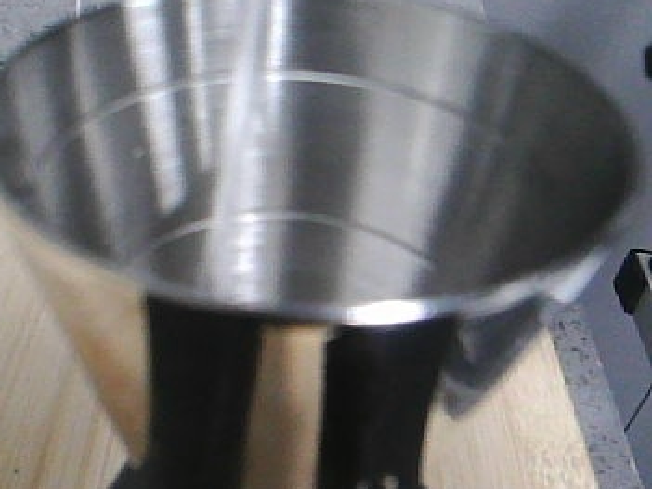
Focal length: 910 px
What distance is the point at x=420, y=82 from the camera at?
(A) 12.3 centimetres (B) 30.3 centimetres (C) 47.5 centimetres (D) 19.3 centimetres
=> A
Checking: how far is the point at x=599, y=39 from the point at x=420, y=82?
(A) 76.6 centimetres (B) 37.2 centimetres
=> A
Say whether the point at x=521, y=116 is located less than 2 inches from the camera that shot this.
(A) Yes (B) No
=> B
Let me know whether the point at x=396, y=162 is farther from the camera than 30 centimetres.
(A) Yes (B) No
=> B
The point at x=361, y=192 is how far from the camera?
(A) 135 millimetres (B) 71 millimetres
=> A
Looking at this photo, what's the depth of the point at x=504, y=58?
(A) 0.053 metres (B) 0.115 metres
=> B
